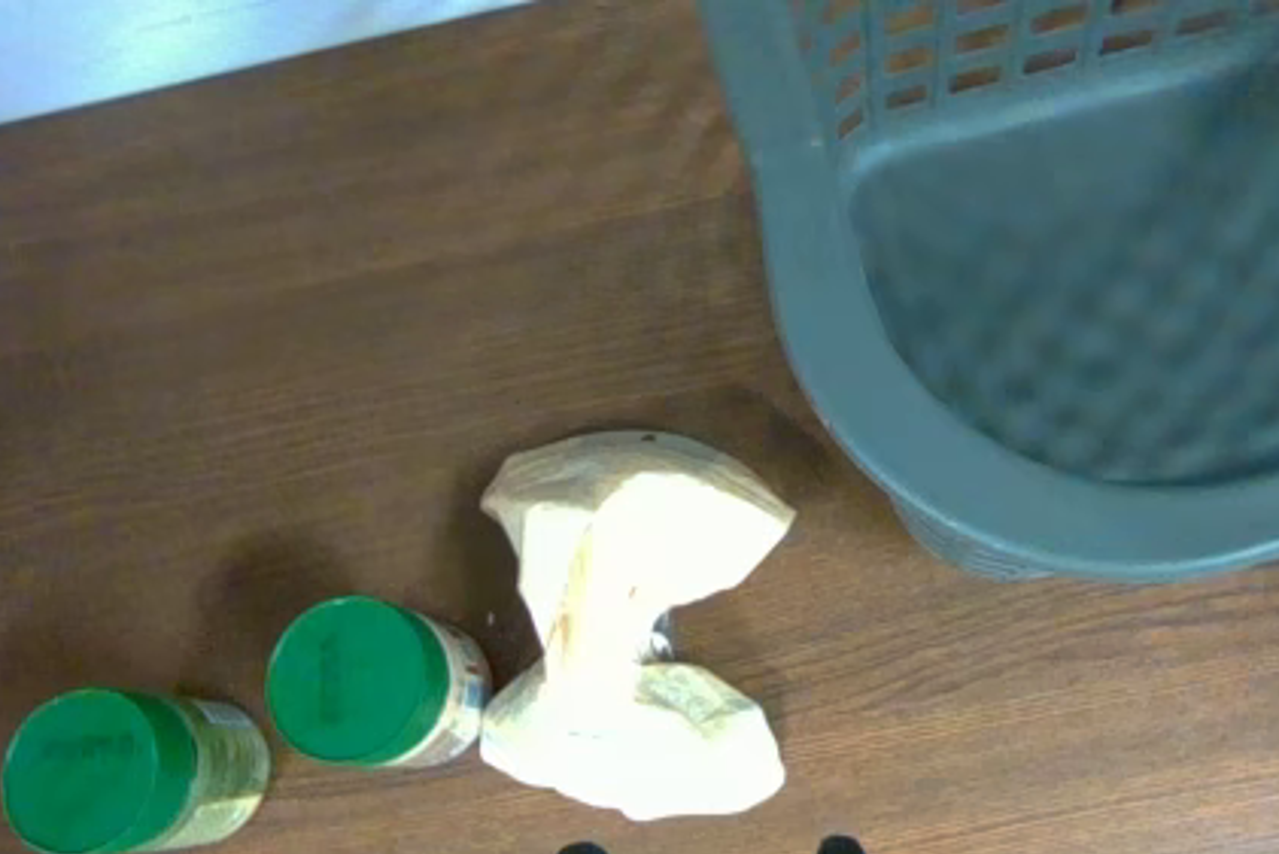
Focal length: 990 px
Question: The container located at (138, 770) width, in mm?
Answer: Approximately 62mm.

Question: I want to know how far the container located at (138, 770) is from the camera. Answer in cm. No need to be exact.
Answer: Approximately 38cm.

